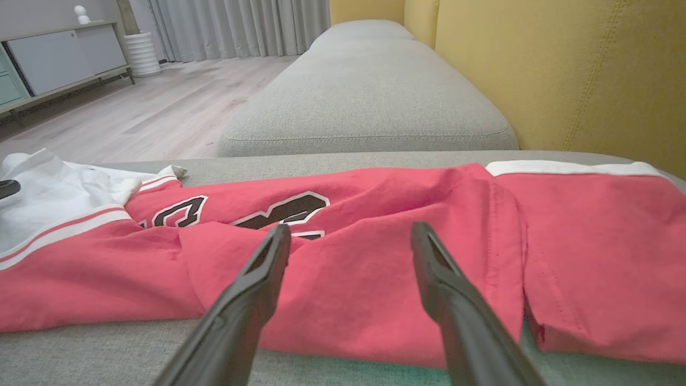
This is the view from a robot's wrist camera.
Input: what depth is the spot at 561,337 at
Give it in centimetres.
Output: 13.3cm
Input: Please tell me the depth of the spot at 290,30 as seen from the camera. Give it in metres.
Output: 3.239m
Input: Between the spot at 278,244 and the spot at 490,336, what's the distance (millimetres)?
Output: 67mm
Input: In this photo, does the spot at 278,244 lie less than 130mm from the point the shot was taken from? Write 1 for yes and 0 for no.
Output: 1
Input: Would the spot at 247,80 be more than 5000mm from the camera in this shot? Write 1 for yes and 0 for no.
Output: 0
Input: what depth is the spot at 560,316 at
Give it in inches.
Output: 5.3in
